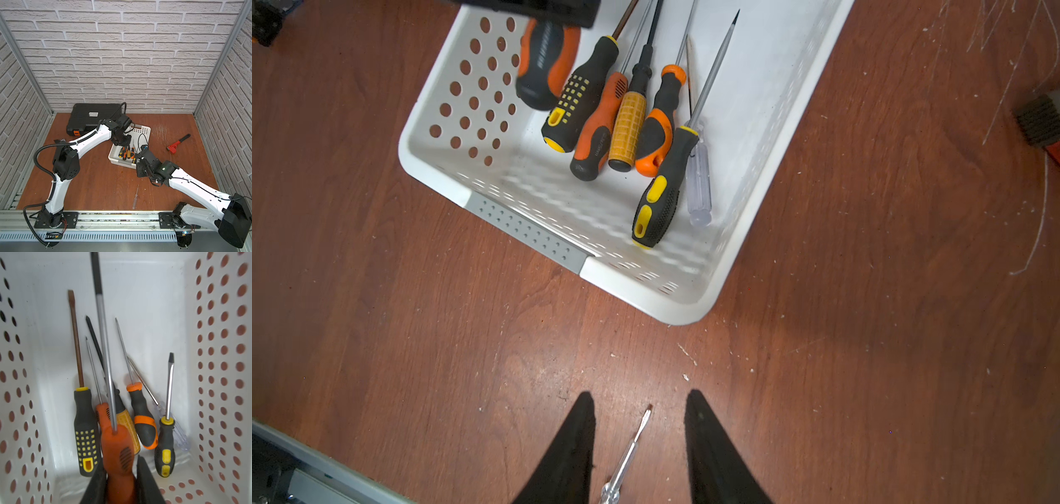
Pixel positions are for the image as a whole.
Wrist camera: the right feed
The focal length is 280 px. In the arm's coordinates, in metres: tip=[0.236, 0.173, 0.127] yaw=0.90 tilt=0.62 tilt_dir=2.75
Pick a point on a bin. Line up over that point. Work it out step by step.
Bin: pixel (646, 296)
Spot straight below the gripper: (669, 339)
Offset right in the image ≈ -0.003 m
Offset up in the image ≈ 0.032 m
Image right, in the arm's axes = (cos(yaw), sin(yaw)) = (cos(0.90), sin(0.90)) = (0.622, 0.783)
Image up, in the arm's axes = (-sin(yaw), cos(yaw)) = (-0.783, 0.622)
Move = offset right · image right + offset up · image up = -0.003 · (0.622, 0.783) + 0.032 · (-0.783, 0.622) = (-0.027, 0.018) m
Goal = tip + move = (0.236, 0.173) + (-0.027, 0.018) = (0.209, 0.191) m
Length of the move = √((-0.027)² + 0.018²) = 0.032 m
Lined up before the move (within 0.02 m)? 0.032 ≥ 0.02, so no
